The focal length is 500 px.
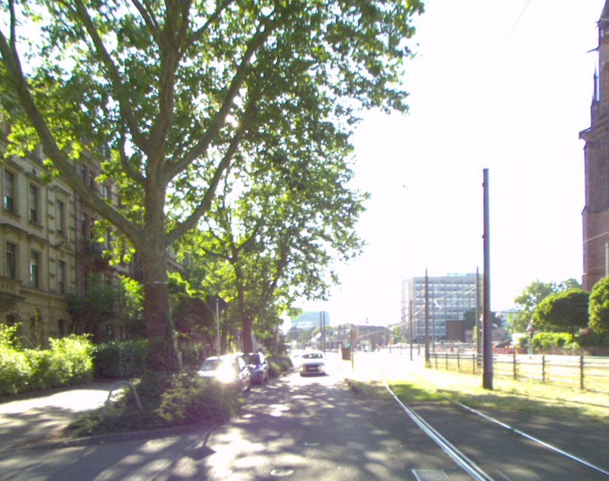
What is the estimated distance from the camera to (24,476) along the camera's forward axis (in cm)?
608

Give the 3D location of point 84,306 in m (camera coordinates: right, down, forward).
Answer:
(-14.60, 4.44, 32.93)

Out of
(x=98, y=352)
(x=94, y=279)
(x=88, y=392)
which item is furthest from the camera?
(x=94, y=279)

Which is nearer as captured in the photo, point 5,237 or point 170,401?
point 170,401

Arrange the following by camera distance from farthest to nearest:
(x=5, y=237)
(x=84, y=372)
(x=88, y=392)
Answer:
(x=5, y=237) → (x=84, y=372) → (x=88, y=392)

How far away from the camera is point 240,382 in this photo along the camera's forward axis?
54.0 feet

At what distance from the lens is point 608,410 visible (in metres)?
7.91

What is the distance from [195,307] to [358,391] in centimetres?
2390

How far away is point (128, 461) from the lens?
6994 millimetres

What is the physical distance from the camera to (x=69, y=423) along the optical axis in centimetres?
1060

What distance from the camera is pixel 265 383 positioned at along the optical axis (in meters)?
23.9

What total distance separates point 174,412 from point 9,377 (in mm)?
9006

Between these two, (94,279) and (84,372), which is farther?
(94,279)

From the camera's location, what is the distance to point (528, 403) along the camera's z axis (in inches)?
358

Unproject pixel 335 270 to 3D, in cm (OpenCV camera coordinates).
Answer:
(190, 203, 3188)

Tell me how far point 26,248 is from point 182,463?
997 inches

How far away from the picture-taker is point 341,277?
3140cm

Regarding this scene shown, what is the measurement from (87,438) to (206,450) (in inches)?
81.4

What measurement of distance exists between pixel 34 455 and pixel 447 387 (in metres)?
9.18

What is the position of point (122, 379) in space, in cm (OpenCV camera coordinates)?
(-920, 698, 2427)

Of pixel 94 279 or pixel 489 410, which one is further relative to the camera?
pixel 94 279

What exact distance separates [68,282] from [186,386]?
81.0ft

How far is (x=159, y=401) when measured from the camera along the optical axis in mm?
9842
